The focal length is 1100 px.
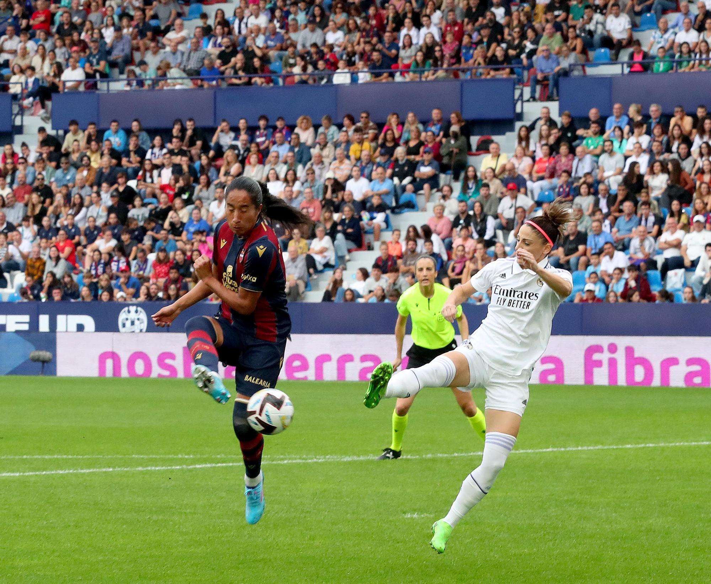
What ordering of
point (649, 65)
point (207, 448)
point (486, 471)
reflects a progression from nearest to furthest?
point (486, 471) → point (207, 448) → point (649, 65)

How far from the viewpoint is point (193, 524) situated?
7.93 metres

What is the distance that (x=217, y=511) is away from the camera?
332 inches

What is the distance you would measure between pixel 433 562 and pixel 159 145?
70.2 feet

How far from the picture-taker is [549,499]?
902 centimetres

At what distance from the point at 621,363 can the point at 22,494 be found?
42.0 ft

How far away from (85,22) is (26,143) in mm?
3764

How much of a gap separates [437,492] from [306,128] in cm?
1754

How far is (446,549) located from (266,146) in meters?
19.8

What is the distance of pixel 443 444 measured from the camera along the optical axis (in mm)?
12594

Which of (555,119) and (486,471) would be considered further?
(555,119)

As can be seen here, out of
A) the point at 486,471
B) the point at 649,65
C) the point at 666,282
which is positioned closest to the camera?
the point at 486,471

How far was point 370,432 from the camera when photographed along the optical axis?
13.8 metres

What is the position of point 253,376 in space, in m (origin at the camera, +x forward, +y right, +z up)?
(7.36, -0.68, -0.56)

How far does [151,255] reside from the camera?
2427 centimetres

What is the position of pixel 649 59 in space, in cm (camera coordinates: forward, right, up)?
(2442, 653, 517)

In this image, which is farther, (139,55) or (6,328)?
(139,55)

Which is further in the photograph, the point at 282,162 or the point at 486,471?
the point at 282,162

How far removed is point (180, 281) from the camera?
76.2 feet

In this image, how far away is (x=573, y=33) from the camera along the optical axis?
24.3m

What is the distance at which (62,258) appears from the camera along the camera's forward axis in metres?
25.0

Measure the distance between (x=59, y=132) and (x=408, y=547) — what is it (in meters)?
24.3

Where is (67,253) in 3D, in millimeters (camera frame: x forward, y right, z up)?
(25266, -6628, 890)
